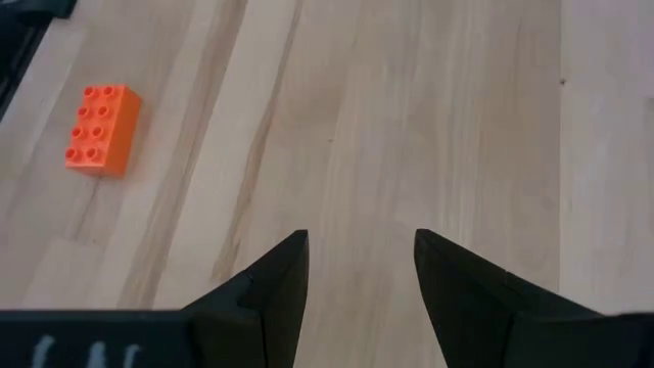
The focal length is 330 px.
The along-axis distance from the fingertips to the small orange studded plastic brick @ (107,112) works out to 0.132 m.
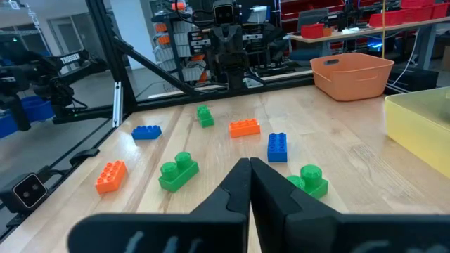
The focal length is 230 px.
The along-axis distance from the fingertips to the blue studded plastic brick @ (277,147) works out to 0.253 m.
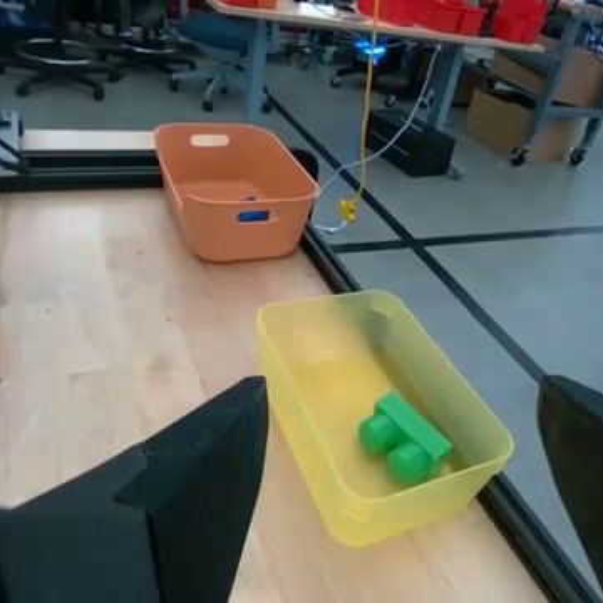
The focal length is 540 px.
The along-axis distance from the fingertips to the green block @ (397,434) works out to 0.241 m.
